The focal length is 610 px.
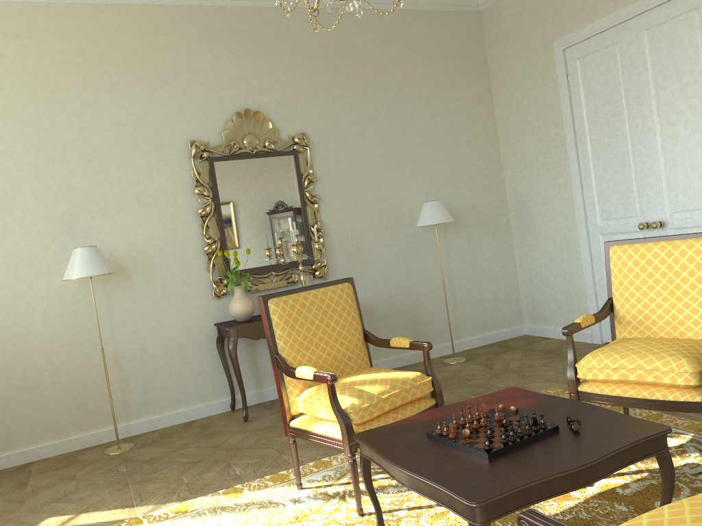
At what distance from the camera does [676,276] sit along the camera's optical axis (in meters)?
3.20

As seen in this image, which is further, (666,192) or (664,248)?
(666,192)

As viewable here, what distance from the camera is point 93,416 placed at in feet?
15.8

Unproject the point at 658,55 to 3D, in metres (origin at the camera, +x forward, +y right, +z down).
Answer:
(4.70, 2.38, -1.61)

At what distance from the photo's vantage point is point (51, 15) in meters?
4.75

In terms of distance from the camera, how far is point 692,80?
4.48m

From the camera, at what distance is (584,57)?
17.5 feet

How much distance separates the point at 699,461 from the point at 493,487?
163cm

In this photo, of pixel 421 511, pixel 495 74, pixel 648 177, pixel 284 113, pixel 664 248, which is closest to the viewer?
pixel 421 511

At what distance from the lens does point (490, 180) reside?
6451 mm

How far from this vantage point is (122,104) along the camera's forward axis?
4951 mm

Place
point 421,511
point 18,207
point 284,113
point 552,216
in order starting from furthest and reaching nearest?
point 552,216
point 284,113
point 18,207
point 421,511

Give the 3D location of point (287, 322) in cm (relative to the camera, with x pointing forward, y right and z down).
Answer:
(333, -35, 33)

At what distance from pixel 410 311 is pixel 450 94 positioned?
2.27 meters

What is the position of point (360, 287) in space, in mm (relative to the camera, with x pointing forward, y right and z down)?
(5800, 88, 232)

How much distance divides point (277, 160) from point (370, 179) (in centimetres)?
96

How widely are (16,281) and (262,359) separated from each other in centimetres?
206

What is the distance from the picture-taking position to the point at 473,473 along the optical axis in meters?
2.03

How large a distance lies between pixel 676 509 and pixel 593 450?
62 cm

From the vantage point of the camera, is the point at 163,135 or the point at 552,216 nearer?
the point at 163,135

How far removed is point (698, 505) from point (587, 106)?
15.0 feet

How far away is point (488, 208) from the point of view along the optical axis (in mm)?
6433

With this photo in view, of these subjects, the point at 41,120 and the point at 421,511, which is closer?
the point at 421,511
